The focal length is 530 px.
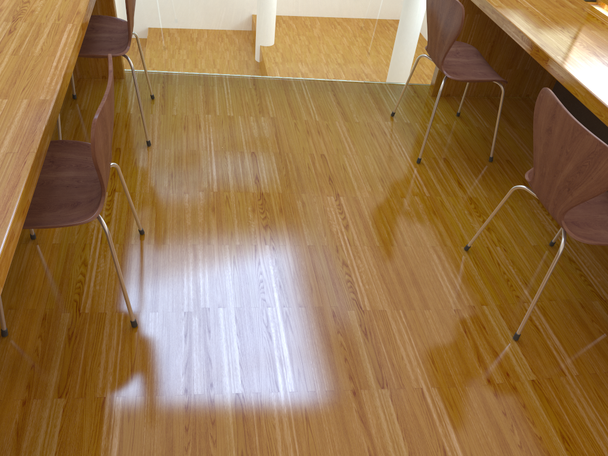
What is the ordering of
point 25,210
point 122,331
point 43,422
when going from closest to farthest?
point 25,210 < point 43,422 < point 122,331

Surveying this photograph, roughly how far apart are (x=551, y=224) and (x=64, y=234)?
189 cm

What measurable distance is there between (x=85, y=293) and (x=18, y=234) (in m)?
0.66

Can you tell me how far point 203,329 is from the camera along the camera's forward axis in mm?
1611

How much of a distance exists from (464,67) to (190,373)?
5.71 ft

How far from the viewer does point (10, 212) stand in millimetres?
1043

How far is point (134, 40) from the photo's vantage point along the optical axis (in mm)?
2663

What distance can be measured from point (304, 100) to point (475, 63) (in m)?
0.85

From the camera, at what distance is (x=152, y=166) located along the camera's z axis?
2.19 m

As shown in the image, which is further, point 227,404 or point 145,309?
point 145,309

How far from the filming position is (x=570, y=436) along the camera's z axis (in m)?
1.47

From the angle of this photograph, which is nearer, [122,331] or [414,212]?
[122,331]

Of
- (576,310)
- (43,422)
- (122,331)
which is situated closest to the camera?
(43,422)

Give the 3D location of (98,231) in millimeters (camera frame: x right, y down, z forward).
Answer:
(-731, 14, 1877)

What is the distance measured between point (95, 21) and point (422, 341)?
188 cm

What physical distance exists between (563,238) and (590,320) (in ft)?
1.48

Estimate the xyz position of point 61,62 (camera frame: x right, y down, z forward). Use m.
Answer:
(-0.70, -0.48, 1.52)

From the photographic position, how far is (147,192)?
81.1 inches

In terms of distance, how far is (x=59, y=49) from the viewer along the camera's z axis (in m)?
1.58

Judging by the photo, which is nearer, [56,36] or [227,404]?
[227,404]

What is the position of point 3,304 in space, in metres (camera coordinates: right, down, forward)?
(-0.92, 0.23, 1.61)

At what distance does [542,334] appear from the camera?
173cm

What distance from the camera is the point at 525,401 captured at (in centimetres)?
154
